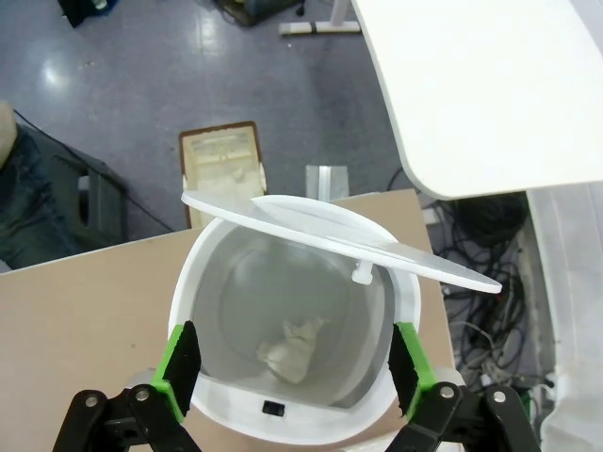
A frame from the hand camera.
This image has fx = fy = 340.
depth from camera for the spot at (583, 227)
38.1 inches

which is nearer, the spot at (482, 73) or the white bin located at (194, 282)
the white bin located at (194, 282)

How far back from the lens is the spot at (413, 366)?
4.0 inches

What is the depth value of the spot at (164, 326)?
11.4 inches

